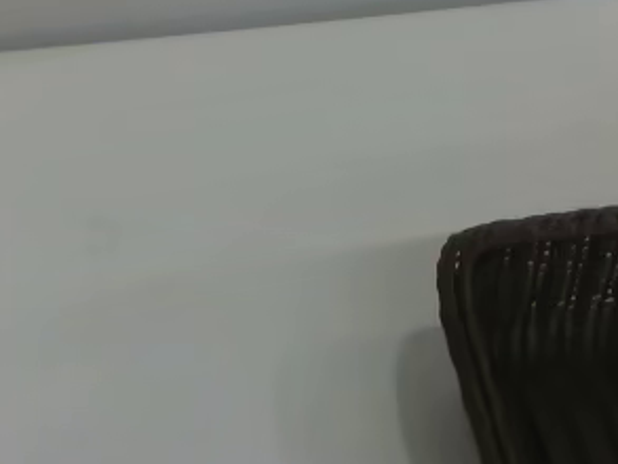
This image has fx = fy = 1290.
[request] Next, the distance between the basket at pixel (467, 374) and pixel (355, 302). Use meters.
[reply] Approx. 0.150 m
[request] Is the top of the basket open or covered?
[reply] The top of the basket is open.
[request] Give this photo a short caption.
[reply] Dark woven basket on a white surface
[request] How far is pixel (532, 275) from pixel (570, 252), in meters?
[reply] Approx. 0.023 m
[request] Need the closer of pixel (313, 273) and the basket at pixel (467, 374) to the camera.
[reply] The basket at pixel (467, 374)
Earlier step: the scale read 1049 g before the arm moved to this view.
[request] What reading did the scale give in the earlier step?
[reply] 1049 g
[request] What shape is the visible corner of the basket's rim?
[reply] The corner of the rim is rounded.
